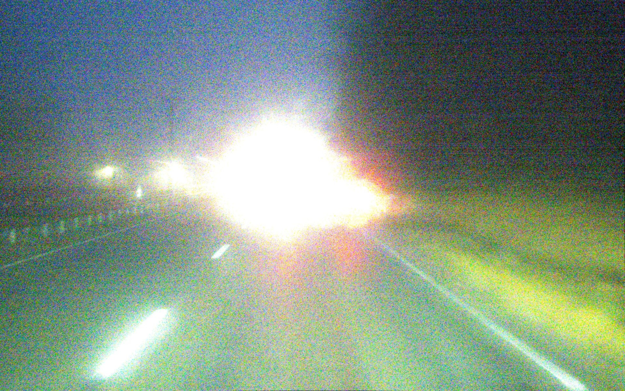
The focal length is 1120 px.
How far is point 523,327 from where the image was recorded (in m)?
11.8

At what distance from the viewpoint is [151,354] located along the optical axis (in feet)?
32.0

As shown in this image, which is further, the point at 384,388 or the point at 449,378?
the point at 449,378

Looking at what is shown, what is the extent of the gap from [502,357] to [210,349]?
2.59m

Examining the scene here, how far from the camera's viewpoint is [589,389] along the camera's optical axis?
27.1ft

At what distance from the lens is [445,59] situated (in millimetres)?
45344

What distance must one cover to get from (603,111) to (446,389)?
18262mm

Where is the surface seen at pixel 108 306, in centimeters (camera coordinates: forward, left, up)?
(1303, 236, -133)

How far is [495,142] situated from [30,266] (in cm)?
2521

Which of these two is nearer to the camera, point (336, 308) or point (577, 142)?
point (336, 308)

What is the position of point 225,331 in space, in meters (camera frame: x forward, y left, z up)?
(10.90, 0.83, -1.36)

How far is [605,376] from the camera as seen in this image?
8.57 metres

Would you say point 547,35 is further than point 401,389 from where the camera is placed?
Yes

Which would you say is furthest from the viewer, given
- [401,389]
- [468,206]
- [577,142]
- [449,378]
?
[468,206]

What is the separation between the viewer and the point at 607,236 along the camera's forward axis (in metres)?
17.5

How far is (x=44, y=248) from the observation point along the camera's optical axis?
2290cm

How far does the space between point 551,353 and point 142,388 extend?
3.84m

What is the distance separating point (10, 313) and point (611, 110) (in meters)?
16.1

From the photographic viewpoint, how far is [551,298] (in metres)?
11.3

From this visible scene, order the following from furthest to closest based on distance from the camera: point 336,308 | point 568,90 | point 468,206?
point 468,206, point 568,90, point 336,308

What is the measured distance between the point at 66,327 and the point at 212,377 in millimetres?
3471

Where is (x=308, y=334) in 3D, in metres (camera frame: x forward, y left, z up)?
(10.79, 0.02, -1.37)

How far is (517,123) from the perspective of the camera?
130 feet
